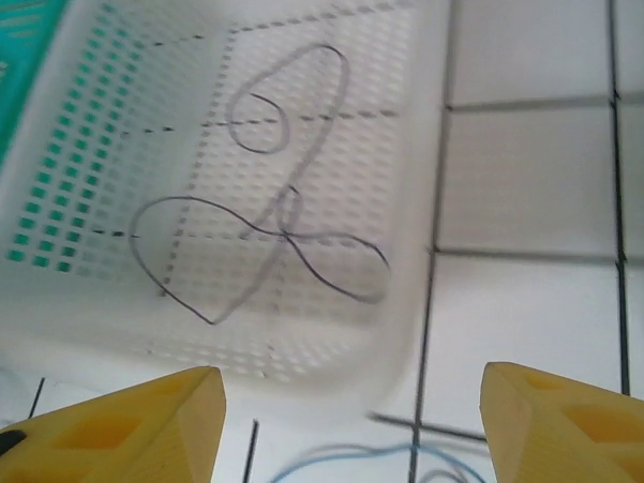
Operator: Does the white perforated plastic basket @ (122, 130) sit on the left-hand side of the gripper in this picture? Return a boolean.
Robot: True
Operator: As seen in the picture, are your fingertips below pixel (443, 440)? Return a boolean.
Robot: False.
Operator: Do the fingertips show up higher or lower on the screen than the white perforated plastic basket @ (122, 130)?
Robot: Lower.
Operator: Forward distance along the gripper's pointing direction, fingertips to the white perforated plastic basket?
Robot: 0.249 metres.
